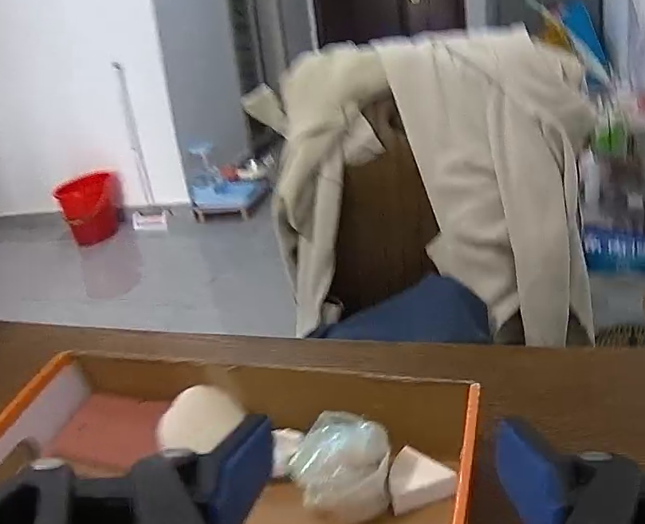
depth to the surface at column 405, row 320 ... 33.6 inches.
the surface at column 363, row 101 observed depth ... 37.0 inches.
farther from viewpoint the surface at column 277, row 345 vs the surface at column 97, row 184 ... The surface at column 97, row 184.
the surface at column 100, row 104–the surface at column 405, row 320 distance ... 93.4 inches.
